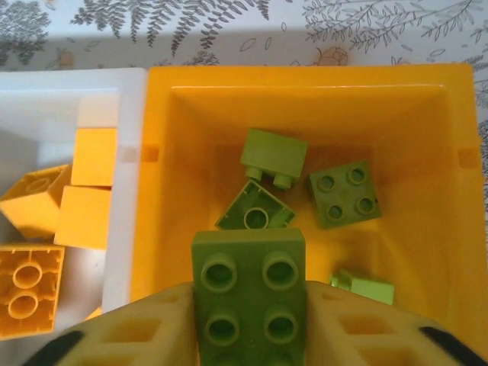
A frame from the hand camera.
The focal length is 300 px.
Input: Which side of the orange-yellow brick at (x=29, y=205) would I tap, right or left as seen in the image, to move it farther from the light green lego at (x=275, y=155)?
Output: right
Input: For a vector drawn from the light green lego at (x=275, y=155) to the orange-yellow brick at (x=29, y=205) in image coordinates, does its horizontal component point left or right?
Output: left
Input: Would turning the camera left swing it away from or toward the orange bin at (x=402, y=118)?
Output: away from
